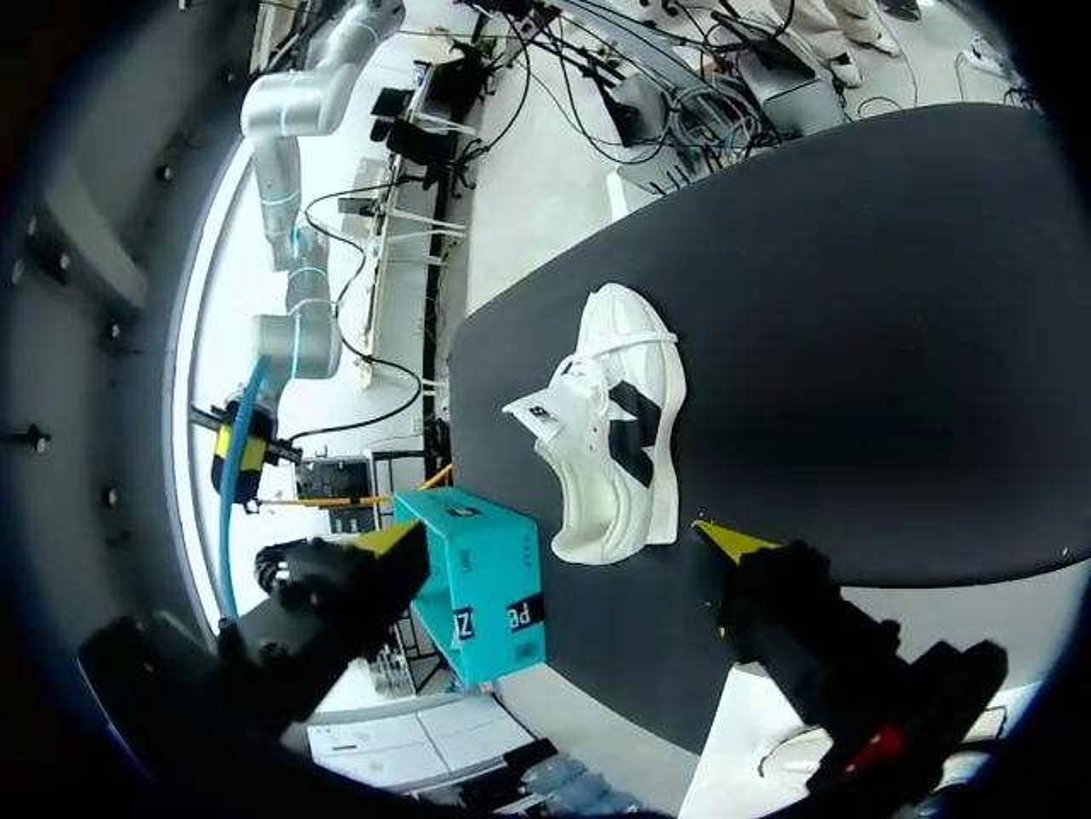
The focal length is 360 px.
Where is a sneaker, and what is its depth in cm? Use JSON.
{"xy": [600, 422], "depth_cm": 31.7}
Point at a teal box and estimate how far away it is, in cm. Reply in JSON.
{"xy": [479, 606], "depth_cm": 47.3}
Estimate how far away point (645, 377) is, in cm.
32.9
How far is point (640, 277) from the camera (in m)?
0.39
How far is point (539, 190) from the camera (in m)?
1.95
